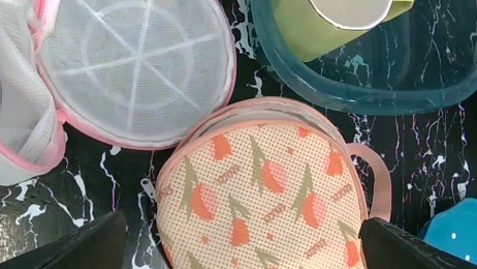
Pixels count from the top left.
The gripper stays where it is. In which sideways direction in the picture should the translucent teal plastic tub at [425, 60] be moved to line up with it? left
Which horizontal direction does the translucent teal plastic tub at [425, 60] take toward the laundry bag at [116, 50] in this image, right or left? left
